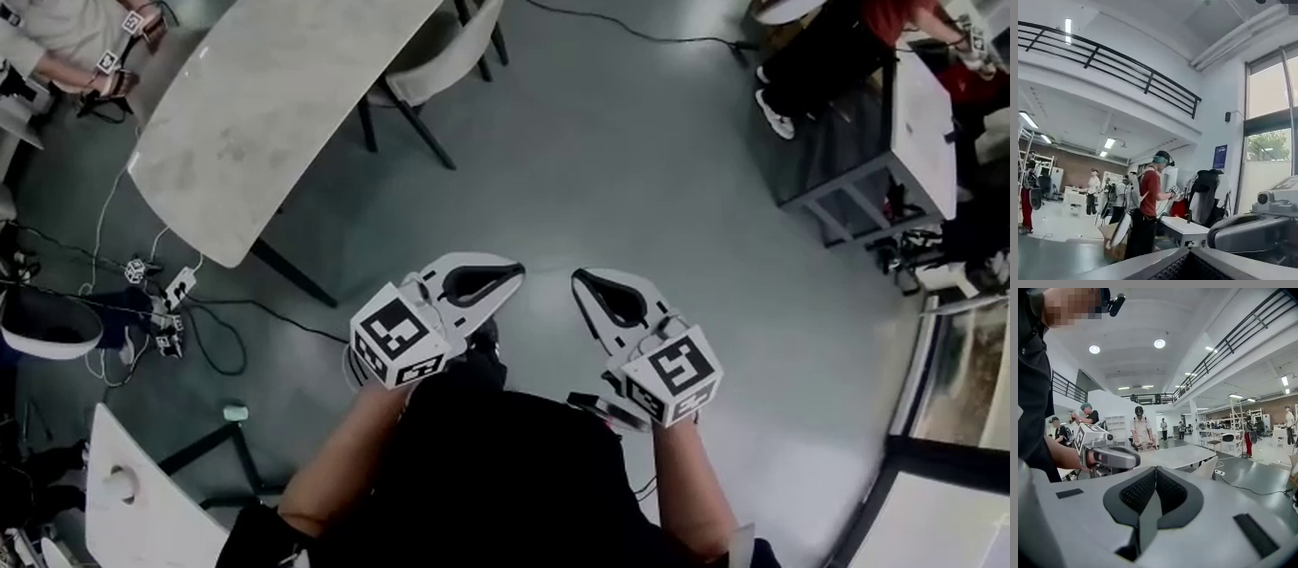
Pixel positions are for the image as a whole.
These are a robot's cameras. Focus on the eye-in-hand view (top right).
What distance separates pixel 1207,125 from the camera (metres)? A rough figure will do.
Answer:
around 3.17 m
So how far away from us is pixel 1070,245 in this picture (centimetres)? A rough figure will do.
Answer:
around 188 cm
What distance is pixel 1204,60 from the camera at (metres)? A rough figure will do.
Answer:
around 3.79 m
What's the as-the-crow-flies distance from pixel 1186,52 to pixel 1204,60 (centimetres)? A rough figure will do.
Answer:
around 56 cm
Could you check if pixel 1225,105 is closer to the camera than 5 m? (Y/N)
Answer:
Y
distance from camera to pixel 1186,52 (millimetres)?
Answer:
around 3933 mm
